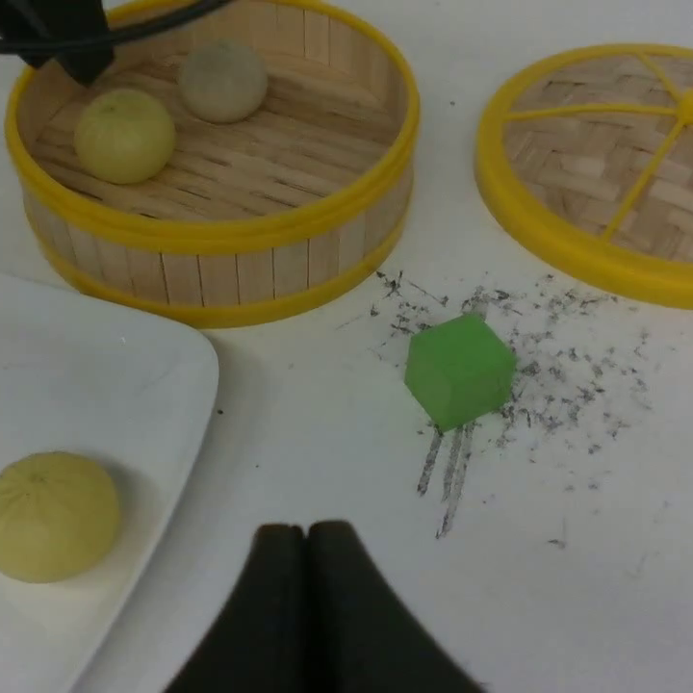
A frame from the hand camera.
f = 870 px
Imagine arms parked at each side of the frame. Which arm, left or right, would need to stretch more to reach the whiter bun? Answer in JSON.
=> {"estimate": "right"}
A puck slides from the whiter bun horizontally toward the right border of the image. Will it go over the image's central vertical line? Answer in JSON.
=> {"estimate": "yes"}
